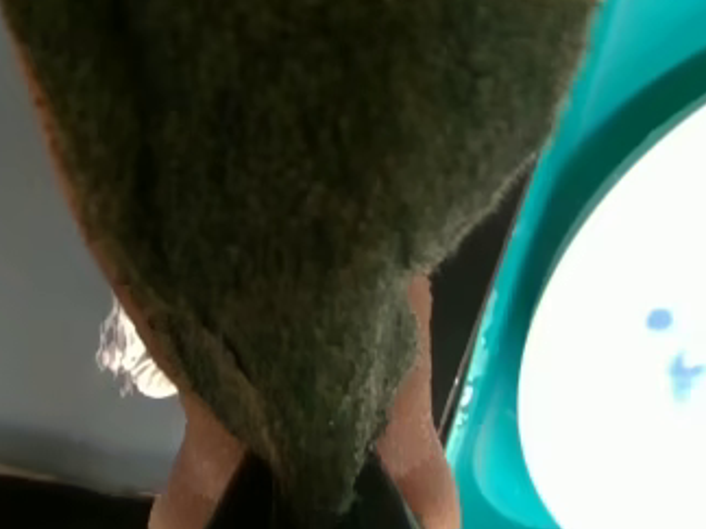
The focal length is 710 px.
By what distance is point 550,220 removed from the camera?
18.8cm

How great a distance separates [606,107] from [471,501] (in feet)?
0.420

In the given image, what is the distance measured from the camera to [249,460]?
84 millimetres

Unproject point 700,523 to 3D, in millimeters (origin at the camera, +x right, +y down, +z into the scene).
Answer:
(112, 84, 239)

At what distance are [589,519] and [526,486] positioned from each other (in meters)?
0.020

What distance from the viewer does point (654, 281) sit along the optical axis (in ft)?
0.645

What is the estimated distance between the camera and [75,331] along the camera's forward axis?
0.641 ft

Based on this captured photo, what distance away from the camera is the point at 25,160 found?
0.561ft

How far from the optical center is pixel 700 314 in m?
0.202

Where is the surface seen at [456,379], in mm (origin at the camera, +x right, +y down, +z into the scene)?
(28, 32, 199)

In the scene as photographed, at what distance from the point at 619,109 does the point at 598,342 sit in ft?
0.219

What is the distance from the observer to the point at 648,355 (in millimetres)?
208

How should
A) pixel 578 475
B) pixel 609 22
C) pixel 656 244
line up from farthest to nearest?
pixel 578 475 → pixel 656 244 → pixel 609 22

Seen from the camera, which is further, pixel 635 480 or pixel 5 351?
pixel 635 480

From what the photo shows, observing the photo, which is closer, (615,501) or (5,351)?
(5,351)

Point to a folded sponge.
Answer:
(288, 160)

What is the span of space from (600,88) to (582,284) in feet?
0.174

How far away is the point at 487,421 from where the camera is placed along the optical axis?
0.219 meters
